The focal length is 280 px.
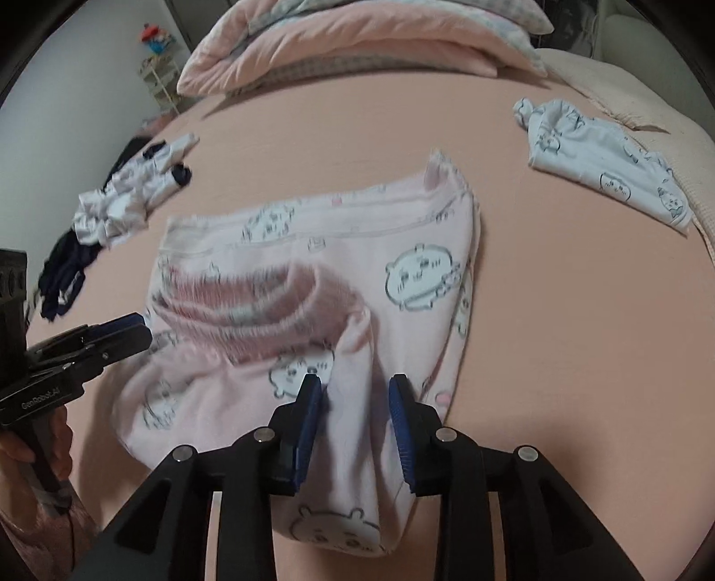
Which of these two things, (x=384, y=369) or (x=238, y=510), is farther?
(x=384, y=369)

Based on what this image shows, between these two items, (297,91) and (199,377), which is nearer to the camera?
(199,377)

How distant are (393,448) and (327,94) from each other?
542 mm

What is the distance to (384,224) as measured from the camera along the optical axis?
0.552 feet

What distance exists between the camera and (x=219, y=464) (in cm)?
6.7

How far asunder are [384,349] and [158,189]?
0.436m

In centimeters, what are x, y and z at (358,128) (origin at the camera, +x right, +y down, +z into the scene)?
(0.0, -22.2, 28.1)

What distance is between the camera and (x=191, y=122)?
0.636 metres

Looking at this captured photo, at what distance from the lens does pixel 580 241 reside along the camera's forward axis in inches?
5.72

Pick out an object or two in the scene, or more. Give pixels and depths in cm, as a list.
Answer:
- pink bed sheet (558, 313): 12.7 cm
- pink pyjama bottoms (402, 250): 15.2 cm

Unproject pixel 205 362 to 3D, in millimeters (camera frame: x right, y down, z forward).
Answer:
(-91, 30, 145)

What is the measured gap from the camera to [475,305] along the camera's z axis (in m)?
0.140

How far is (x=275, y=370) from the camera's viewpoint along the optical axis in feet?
0.449

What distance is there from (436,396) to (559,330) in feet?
0.259

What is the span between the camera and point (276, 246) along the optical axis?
18.1cm

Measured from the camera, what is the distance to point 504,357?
123mm

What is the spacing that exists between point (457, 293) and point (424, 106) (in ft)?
1.017

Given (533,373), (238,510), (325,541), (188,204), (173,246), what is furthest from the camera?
(188,204)
